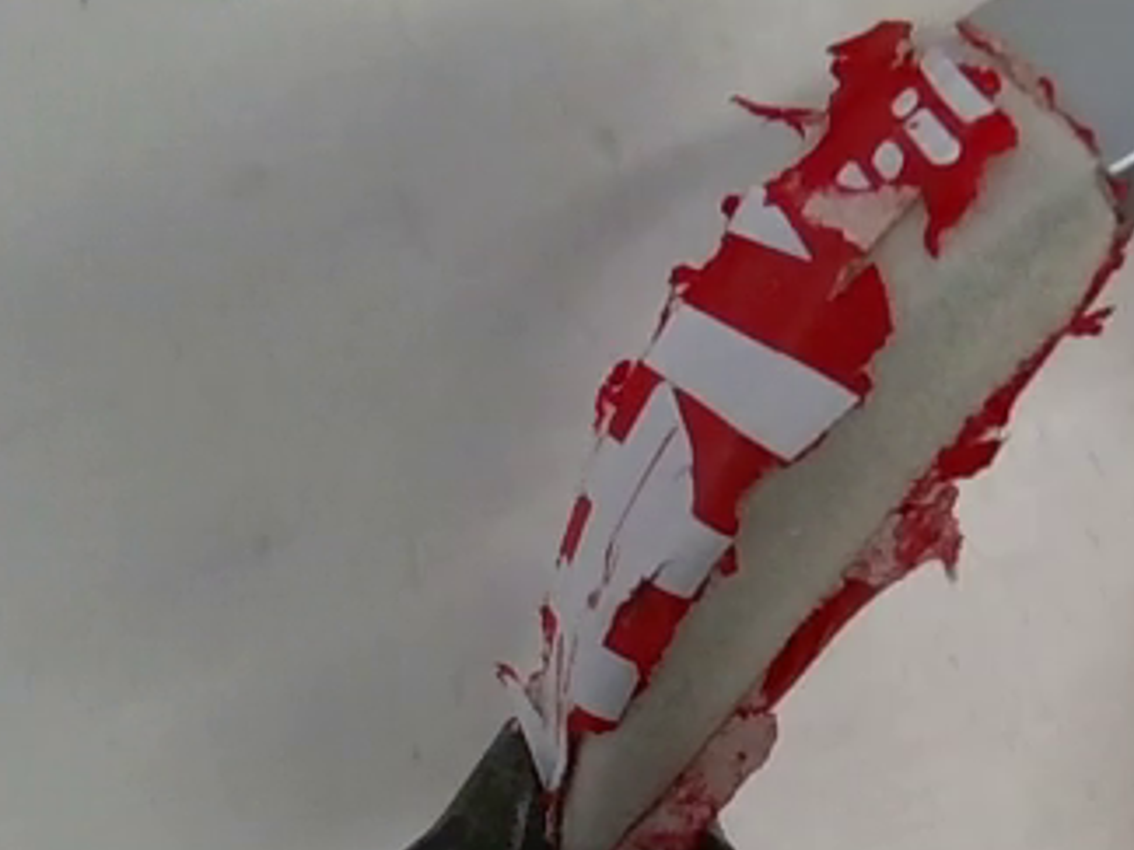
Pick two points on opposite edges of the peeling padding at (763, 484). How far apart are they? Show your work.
Physical size ~ 6.0 cm
Opposite edges: (561, 815), (1014, 75)
Size in pixels = sqrt((1014 - 561)**2 + (815 - 75)**2) = 868 px
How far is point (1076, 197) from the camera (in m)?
0.082
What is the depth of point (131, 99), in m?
0.152
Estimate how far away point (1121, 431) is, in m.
0.176
